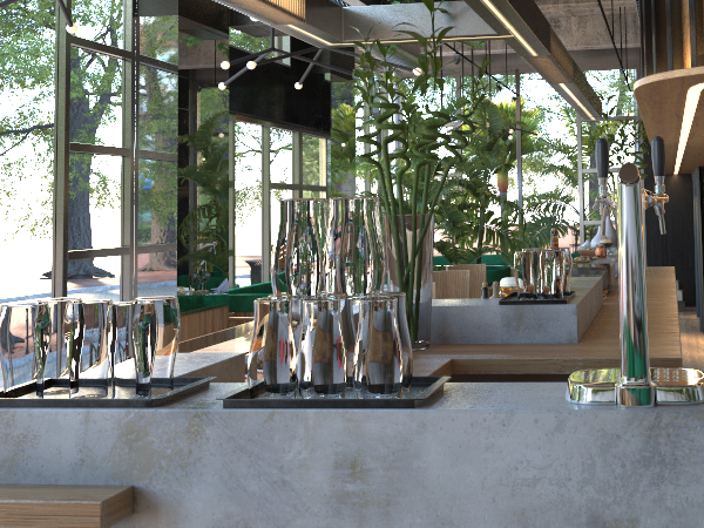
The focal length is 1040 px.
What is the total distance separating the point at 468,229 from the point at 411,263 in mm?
8731

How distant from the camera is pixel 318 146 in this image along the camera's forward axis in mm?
12859

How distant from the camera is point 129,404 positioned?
7.53 ft

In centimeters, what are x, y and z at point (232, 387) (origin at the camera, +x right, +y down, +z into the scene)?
(-26, 27, 248)

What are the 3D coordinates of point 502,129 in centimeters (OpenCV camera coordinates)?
(184, -164, 1275)

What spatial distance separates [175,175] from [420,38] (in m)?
5.21

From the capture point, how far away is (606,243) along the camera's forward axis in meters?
7.36

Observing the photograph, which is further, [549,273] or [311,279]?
[549,273]

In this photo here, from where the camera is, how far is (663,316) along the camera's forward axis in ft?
16.1

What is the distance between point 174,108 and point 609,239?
12.7 feet

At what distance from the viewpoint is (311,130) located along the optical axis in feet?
42.2

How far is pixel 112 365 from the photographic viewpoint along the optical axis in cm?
232

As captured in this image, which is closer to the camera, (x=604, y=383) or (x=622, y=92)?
(x=604, y=383)

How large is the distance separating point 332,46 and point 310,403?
2.68 metres

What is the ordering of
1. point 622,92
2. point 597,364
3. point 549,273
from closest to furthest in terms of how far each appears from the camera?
point 597,364 < point 549,273 < point 622,92

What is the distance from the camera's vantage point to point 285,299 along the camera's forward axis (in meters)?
2.23

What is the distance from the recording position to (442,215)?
13.0 m

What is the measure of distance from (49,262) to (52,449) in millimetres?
6030

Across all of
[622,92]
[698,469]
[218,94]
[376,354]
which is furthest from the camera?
[622,92]

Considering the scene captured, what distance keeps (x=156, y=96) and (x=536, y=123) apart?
8548mm

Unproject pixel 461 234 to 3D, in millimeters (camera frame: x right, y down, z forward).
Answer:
(1327, -353, 12731)

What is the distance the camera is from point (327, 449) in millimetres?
2158
